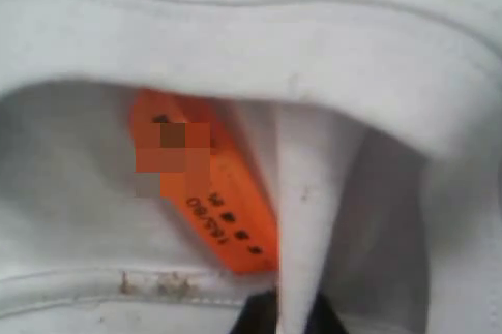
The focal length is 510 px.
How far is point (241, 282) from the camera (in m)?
0.12
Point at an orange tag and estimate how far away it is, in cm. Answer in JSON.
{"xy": [184, 144], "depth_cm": 10.3}
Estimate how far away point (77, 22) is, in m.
0.10
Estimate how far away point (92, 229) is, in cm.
12.1
